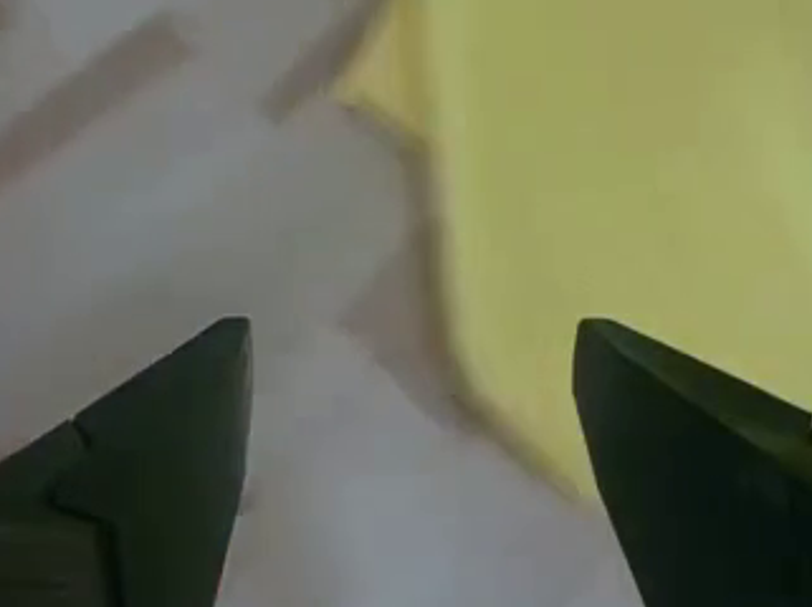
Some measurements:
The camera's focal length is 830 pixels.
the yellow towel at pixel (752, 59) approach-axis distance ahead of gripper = 0.169 metres
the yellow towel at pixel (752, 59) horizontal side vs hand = Right
